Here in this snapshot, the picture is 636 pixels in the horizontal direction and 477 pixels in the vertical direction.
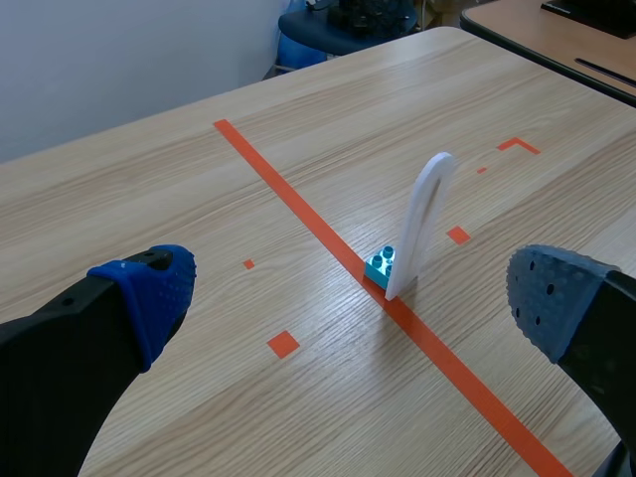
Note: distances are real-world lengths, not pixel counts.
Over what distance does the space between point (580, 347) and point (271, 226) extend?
1.124 feet

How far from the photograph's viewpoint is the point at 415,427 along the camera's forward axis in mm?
287

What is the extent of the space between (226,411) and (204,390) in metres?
0.025

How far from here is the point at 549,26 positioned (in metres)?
0.775

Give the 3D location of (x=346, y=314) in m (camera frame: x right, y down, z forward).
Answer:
(0.022, 0.060, 0.345)

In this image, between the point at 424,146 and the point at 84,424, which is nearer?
the point at 84,424

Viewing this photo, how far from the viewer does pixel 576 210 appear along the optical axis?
17.39 inches

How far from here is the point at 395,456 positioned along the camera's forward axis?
274 mm

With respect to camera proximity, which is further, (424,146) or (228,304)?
(424,146)

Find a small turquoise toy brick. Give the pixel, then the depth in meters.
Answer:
[380,264], 0.357 meters

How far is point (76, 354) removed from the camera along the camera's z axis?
0.073m

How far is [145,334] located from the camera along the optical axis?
0.303ft

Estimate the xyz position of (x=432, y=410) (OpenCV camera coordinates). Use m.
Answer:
(0.084, 0.125, 0.294)

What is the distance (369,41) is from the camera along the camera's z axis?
141.9cm

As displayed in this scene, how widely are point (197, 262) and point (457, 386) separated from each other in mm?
255

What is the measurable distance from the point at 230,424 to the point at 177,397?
0.153 ft

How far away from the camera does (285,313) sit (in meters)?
0.344
